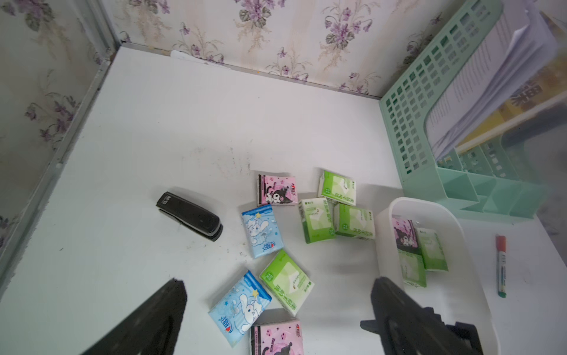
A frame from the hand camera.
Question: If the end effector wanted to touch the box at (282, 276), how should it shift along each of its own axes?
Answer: right 0.2 in, down 7.2 in, forward 5.8 in

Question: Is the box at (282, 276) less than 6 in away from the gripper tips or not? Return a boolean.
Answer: false

